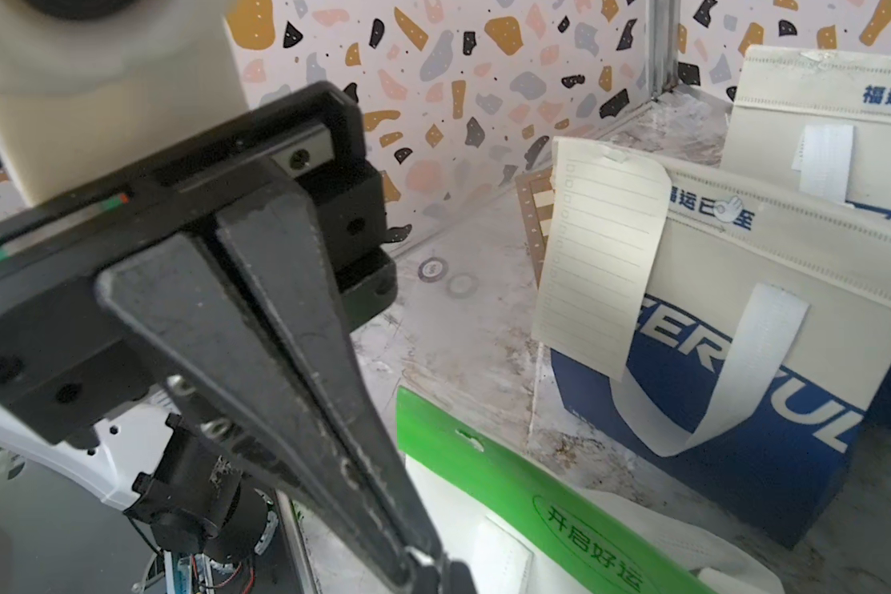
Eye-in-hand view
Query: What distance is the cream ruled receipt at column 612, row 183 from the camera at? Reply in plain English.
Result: The depth of the cream ruled receipt at column 612, row 183 is 320 millimetres.
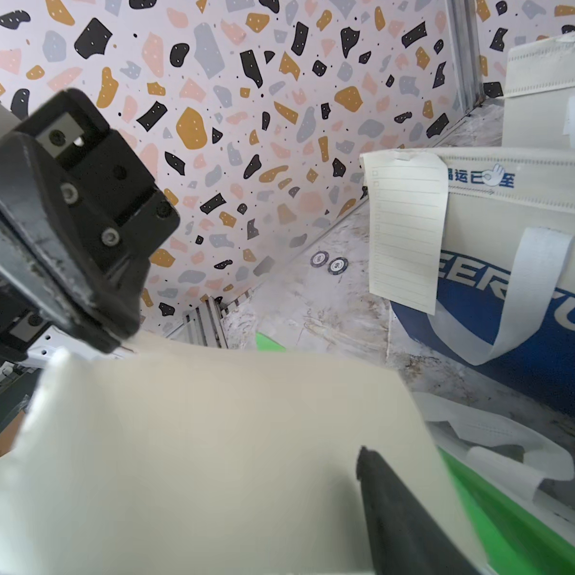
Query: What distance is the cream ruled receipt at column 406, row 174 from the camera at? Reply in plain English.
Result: The depth of the cream ruled receipt at column 406, row 174 is 269 millimetres.
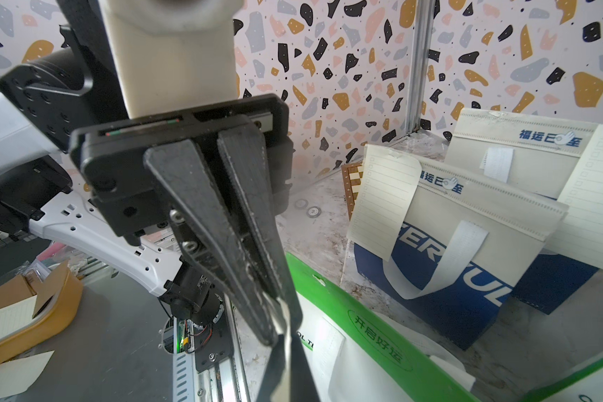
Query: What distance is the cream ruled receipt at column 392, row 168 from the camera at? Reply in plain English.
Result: The depth of the cream ruled receipt at column 392, row 168 is 299 millimetres.
